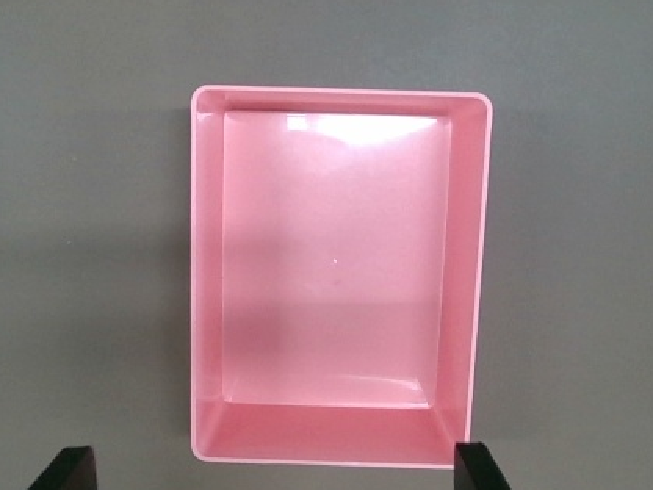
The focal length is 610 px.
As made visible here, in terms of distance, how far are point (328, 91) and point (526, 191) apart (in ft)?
0.765

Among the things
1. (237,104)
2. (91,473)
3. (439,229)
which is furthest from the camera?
(439,229)

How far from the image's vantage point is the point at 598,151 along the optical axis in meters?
0.585

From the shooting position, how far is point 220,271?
591 mm

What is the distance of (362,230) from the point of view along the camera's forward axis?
59.7cm

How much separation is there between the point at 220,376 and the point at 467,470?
49.9 centimetres

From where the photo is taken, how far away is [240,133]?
58.1cm

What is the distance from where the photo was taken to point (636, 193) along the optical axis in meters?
0.591

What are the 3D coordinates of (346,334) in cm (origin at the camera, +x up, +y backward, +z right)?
(-8.9, -61.3, 2.0)

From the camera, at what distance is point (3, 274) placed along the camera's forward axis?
60.2cm

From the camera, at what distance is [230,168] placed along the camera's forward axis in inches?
23.10

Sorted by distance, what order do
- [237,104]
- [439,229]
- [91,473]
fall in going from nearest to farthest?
[91,473], [237,104], [439,229]

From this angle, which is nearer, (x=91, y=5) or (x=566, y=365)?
(x=91, y=5)

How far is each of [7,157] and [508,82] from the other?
49.0cm

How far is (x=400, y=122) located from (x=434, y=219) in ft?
0.328

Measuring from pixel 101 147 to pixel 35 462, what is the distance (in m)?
0.339

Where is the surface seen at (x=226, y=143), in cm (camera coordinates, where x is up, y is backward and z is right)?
(9.9, -58.3, -9.7)

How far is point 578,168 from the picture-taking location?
587 millimetres

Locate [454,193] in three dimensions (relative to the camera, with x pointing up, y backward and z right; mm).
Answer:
(49, -571, 120)

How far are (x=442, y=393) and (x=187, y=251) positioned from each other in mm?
288

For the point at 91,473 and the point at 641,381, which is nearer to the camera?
the point at 91,473

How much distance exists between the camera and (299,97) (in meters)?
0.515

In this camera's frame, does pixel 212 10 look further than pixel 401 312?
No
